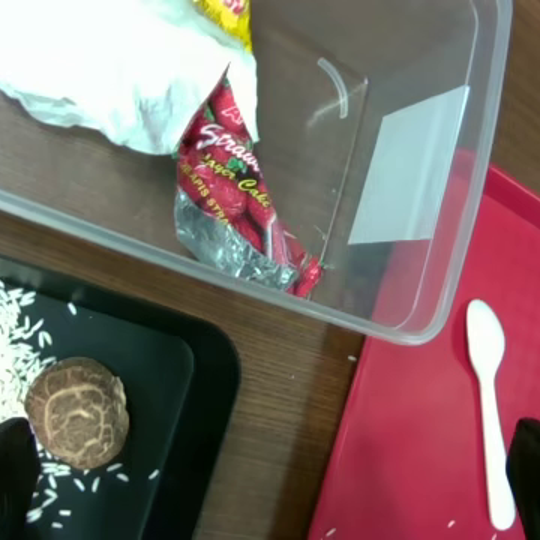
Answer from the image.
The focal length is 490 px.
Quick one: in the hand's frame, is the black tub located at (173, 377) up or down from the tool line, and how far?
8.5cm down
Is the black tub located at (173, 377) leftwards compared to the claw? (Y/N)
Y
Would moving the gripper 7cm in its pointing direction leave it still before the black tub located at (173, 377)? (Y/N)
Y
